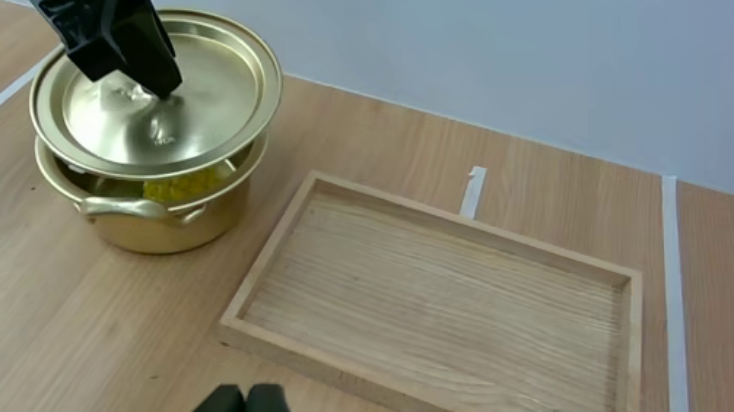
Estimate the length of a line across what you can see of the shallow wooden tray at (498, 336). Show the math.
True span ≈ 25.7 cm
Opposite edges: (266, 246), (637, 387)
Span in the image = √((637 − 266)² + (387 − 246)²) = 397 px
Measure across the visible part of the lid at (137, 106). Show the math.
True span ≈ 16.8 cm
Opposite edges: (45, 144), (271, 52)
Span in the image = √((271 − 45)² + (144 − 52)²) = 244 px
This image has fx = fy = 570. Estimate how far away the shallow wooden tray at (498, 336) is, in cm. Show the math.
Depth = focal length × true span / span in the image = 570 × 25.7 / 397 = 36.9 cm
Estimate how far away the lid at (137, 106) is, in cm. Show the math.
Depth = focal length × true span / span in the image = 570 × 16.8 / 244 = 39.2 cm
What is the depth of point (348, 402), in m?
0.359
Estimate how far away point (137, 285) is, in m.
0.409
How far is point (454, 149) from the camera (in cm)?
52.1
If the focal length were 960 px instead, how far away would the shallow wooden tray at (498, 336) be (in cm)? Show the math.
Depth = focal length × true span / span in the image = 960 × 25.7 / 397 = 62.1 cm
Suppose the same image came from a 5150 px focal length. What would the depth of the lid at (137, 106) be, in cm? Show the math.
Depth = focal length × true span / span in the image = 5150 × 16.8 / 244 = 354.6 cm
